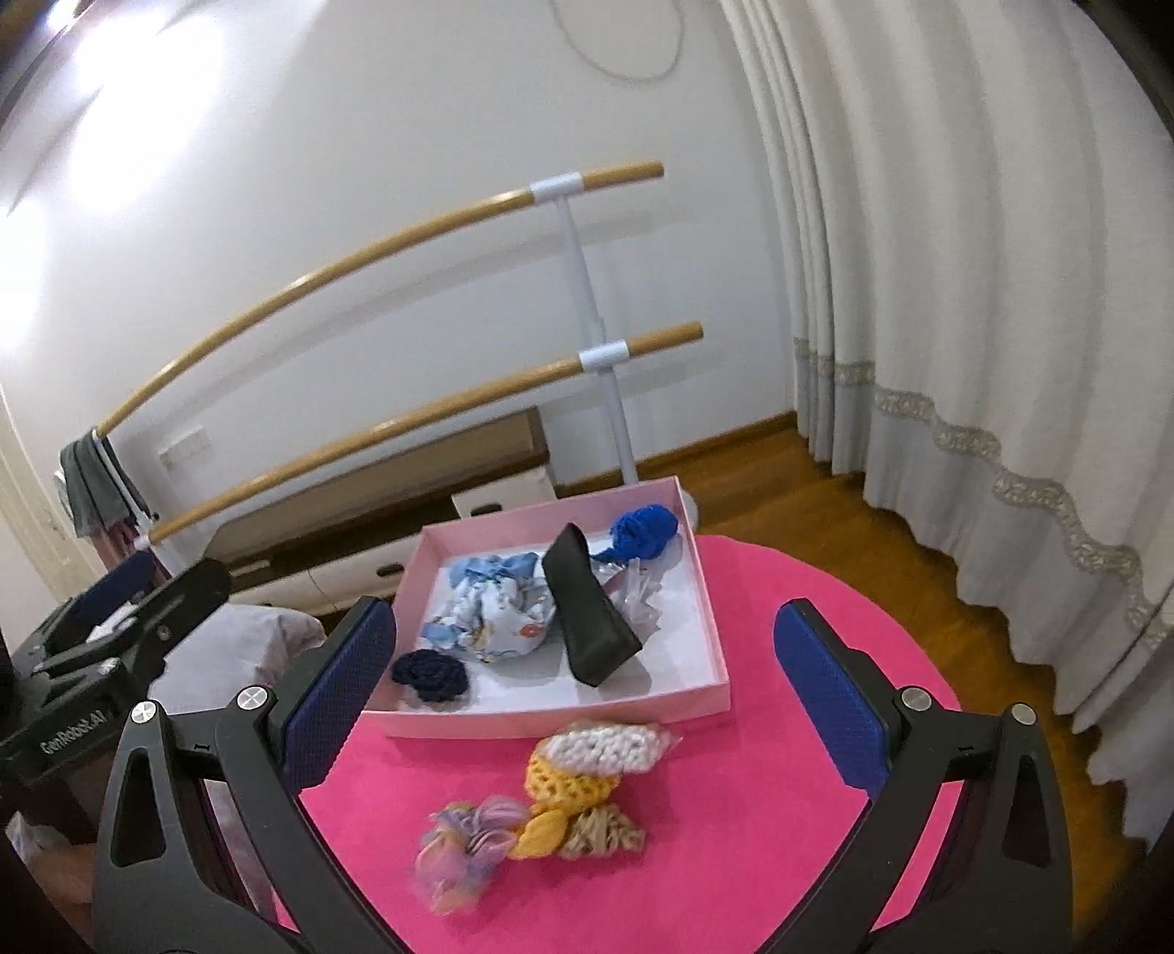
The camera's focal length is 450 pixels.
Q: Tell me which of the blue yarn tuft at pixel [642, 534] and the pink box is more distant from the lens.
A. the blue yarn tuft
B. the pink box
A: A. the blue yarn tuft
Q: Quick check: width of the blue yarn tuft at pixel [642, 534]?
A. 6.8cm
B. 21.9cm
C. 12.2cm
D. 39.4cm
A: A. 6.8cm
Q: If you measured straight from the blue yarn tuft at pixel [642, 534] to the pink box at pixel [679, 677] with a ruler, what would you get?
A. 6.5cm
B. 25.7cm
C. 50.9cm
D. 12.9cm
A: D. 12.9cm
